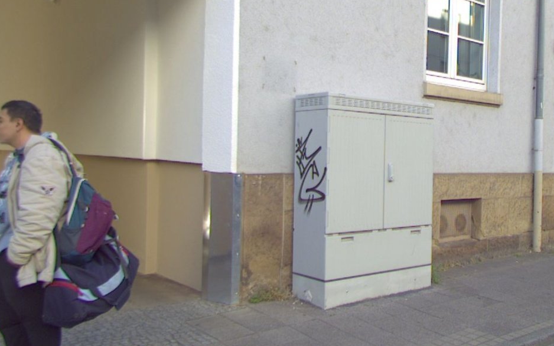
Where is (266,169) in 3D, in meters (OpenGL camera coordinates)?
(-0.08, 0.03, -5.42)

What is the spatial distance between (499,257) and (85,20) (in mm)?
6108

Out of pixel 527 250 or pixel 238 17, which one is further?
pixel 527 250

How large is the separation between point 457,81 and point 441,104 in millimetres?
643

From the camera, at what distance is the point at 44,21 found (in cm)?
965

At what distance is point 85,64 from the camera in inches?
319

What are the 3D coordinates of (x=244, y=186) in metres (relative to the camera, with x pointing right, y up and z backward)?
(-0.26, -0.12, -5.22)

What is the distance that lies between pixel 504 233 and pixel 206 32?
15.2 feet

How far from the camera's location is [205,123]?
548 centimetres

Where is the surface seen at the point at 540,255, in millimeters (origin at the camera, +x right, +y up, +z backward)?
(3451, -1060, -7284)

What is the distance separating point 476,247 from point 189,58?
4.09 metres

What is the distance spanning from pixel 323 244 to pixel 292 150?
3.09 feet

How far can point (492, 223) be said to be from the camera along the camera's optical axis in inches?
287

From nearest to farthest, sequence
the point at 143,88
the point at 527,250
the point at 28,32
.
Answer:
the point at 143,88 < the point at 527,250 < the point at 28,32

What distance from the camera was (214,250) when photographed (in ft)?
17.7

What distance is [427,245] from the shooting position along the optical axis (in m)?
6.63

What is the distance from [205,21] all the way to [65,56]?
4011 millimetres

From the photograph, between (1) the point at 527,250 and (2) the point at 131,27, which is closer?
(2) the point at 131,27

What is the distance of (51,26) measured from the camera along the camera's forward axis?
9.37m

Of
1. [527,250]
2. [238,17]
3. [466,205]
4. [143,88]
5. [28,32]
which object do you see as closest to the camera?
[238,17]

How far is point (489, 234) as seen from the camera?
7.29 m

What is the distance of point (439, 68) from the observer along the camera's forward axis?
6942 millimetres
